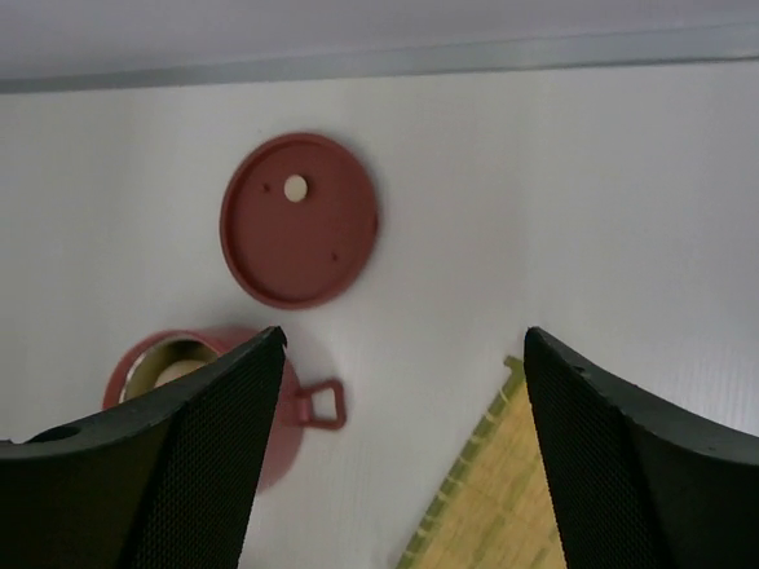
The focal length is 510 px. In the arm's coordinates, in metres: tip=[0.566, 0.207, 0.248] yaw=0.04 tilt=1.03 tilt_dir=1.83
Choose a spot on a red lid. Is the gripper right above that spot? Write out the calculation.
Red lid: pixel (300, 214)
Going straight down, the gripper lands at: (509, 327)
Error right in the image ≈ -0.169 m
Error up in the image ≈ 0.091 m
Image right, in the arm's axes = (cos(yaw), sin(yaw)) = (cos(0.04), sin(0.04)) = (0.999, 0.040)
Image up, in the arm's axes = (-sin(yaw), cos(yaw)) = (-0.040, 0.999)
Move = error right × image right + error up × image up = -0.169 × (0.999, 0.040) + 0.091 × (-0.040, 0.999) = (-0.172, 0.084) m
New position = tip + move = (0.566, 0.207) + (-0.172, 0.084) = (0.394, 0.291) m
Length of the move = √((-0.172)² + 0.084²) = 0.191 m
Lined up (within 0.02 m)? 0.191 ≥ 0.02, so no
